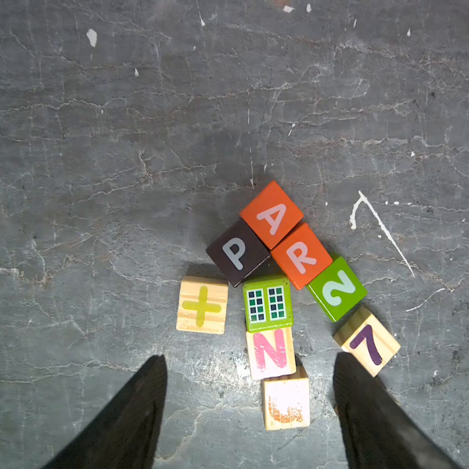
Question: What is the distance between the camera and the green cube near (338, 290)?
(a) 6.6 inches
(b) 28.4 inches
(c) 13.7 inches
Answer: (a)

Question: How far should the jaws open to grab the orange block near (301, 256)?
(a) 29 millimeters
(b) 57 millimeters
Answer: (a)

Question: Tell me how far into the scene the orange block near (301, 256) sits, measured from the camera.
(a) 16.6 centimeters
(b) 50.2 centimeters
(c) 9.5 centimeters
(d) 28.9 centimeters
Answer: (a)

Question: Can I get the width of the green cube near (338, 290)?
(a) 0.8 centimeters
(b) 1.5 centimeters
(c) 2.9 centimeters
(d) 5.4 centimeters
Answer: (c)

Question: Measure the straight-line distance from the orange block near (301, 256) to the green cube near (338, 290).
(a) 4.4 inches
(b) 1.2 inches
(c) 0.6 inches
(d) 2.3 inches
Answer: (b)

